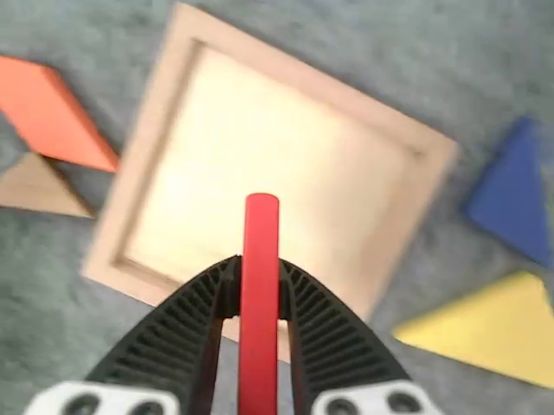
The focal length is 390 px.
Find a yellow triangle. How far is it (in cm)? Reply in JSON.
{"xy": [489, 332], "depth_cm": 18.7}
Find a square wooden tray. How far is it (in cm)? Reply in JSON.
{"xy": [277, 147], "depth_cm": 17.9}
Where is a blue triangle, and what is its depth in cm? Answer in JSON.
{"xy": [515, 194], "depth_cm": 17.2}
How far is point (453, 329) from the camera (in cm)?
18.8
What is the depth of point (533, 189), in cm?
17.2
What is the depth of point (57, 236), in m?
0.198
